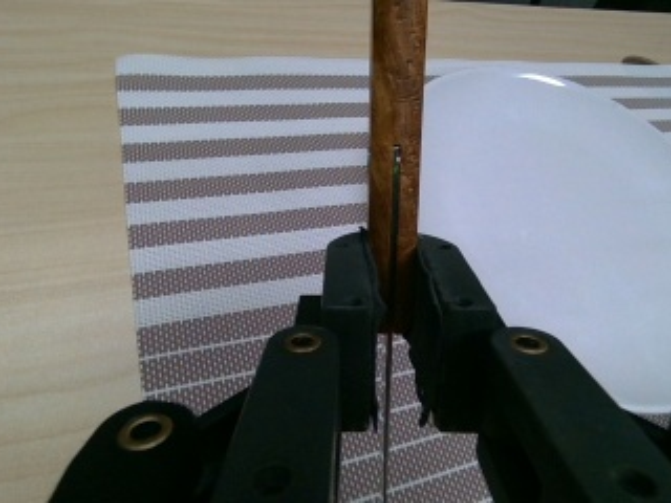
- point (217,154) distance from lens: 21.7 cm.
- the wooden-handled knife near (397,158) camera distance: 9.2 cm.
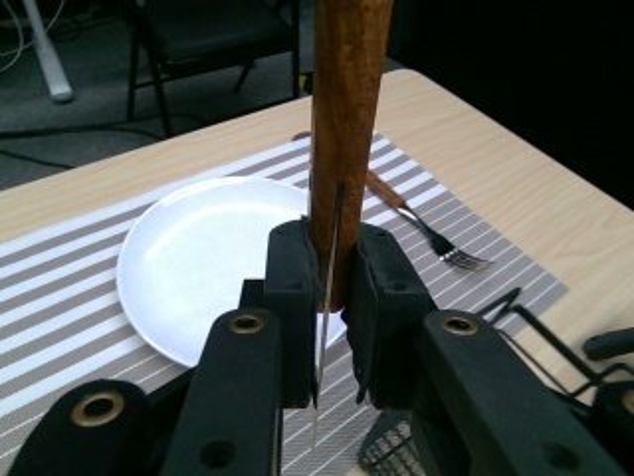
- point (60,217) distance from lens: 37.9 cm.
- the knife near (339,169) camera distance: 8.4 cm.
